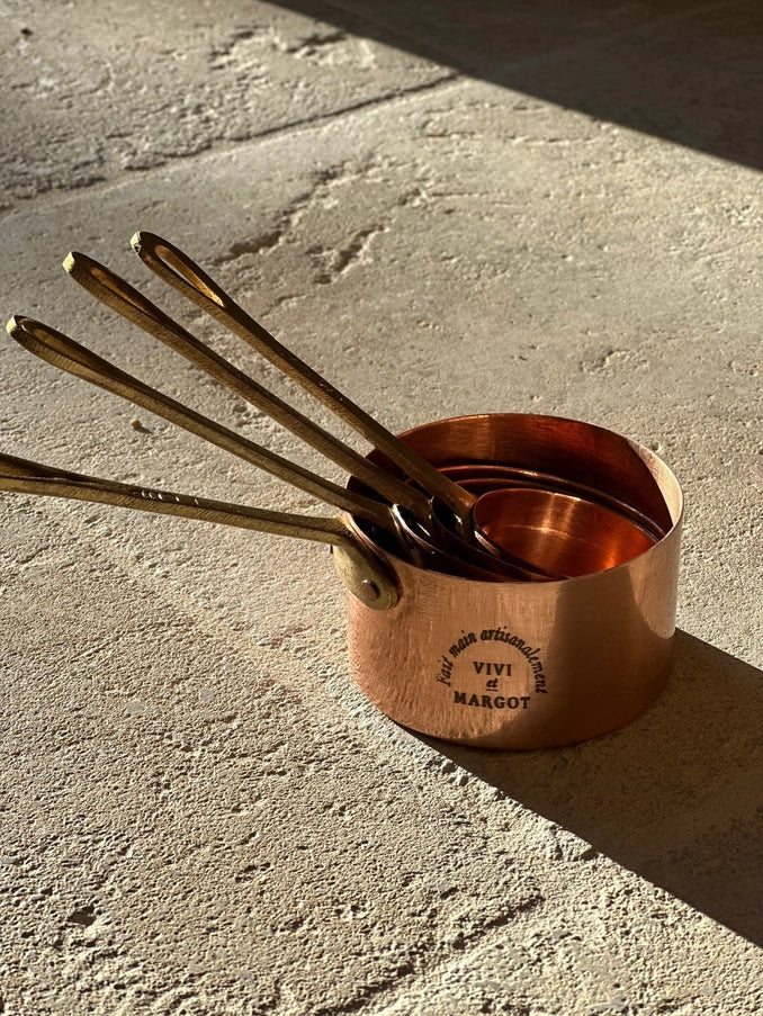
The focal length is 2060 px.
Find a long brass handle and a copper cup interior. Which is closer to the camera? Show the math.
Long brass handle: pixel (183, 417), depth ≈ 48.5 cm
Copper cup interior: pixel (559, 530), depth ≈ 56.1 cm
Depths: 48.5 < 56.1
Answer: long brass handle
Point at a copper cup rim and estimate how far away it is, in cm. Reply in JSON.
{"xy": [636, 447], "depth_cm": 53.4}
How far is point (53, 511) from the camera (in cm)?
61.5
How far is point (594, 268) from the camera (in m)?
0.75
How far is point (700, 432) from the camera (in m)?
0.65
